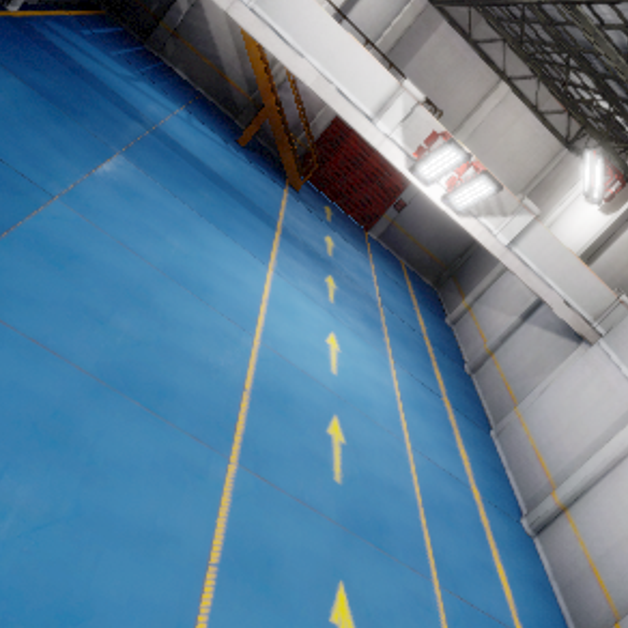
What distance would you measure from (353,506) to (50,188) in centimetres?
735

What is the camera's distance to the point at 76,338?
9.66m

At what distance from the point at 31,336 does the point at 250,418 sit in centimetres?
333

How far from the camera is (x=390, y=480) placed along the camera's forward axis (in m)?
12.4

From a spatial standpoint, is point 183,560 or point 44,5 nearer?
point 183,560

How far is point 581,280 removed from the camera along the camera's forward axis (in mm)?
16863

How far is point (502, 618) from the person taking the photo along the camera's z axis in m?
11.1

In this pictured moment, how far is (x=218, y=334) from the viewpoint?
12485 millimetres

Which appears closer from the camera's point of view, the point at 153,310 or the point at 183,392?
the point at 183,392

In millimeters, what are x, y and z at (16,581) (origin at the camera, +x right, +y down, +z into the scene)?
(-2478, 2318, 6253)

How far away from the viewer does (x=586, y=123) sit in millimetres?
19657

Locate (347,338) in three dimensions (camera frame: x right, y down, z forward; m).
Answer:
(0.92, 0.66, 16.94)

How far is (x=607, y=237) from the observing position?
810 inches

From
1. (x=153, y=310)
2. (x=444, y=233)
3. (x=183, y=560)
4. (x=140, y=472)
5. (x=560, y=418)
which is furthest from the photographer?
(x=444, y=233)

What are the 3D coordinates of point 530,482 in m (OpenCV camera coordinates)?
(5.40, 4.22, 16.19)

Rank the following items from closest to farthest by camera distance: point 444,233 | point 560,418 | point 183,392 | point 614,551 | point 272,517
point 272,517, point 183,392, point 614,551, point 560,418, point 444,233

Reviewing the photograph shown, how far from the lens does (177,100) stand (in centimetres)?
2375

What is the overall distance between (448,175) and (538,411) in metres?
6.77

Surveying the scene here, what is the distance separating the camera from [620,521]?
1302 cm

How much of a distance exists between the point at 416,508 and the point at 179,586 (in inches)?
234

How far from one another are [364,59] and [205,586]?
1148 centimetres

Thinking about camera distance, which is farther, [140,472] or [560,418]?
[560,418]

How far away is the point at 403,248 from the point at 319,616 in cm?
2226
